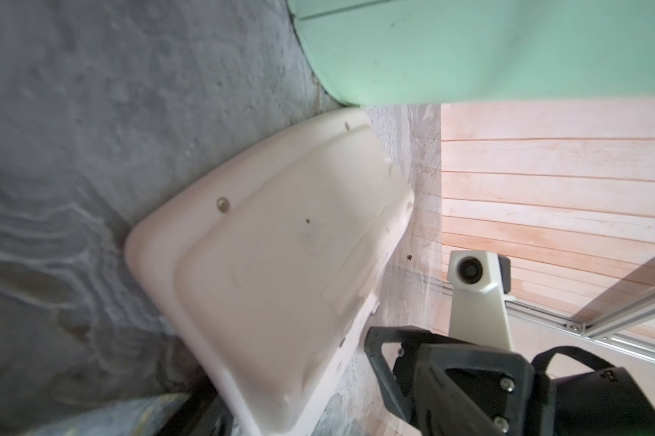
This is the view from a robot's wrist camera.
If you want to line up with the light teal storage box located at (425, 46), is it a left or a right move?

Right

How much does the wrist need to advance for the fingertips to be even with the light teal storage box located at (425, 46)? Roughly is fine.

Around 3 centimeters

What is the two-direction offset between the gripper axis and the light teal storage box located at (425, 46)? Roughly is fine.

3 centimeters right; 10 centimeters up

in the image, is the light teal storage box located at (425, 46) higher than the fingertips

Yes

